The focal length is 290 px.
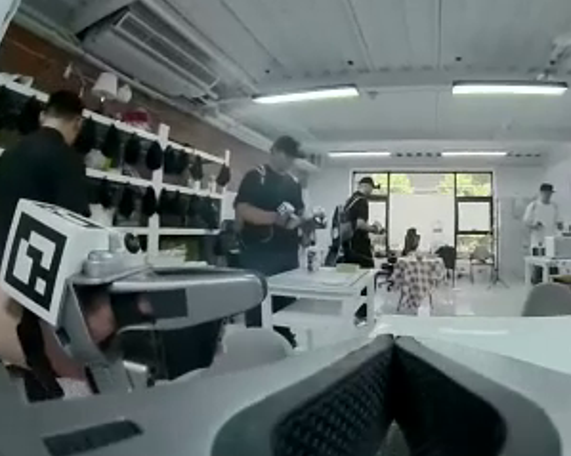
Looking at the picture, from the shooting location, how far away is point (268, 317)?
1.813 m

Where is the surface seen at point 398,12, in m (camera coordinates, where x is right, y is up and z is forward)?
(0.811, 1.826, 1.913)

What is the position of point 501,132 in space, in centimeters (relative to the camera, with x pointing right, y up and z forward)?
(357.0, 164.5, 378.1)

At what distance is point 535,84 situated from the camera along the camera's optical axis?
1.771m

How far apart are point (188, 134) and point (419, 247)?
4.128 meters

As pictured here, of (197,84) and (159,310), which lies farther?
(197,84)

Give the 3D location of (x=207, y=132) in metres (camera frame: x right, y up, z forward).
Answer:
(-1.168, 1.329, 4.208)

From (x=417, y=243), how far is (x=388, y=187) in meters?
1.167

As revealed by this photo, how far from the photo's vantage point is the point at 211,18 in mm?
2450

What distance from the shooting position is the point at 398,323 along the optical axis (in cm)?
53.5

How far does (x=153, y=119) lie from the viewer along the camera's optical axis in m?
3.319

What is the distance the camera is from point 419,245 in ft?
15.829

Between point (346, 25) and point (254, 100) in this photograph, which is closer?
point (346, 25)

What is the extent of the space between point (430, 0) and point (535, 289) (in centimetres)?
229.7

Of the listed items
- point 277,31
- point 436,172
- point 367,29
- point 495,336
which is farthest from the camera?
point 436,172

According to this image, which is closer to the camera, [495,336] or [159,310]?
[159,310]

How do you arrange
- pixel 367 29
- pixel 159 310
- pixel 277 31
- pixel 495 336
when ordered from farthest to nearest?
1. pixel 277 31
2. pixel 367 29
3. pixel 495 336
4. pixel 159 310

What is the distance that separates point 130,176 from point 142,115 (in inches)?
22.81

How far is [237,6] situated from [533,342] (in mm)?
2988

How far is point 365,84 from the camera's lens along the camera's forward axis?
2.997 meters

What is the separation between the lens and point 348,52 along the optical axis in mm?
2699

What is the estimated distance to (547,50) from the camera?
5.465 ft

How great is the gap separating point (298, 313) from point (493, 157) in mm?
4547
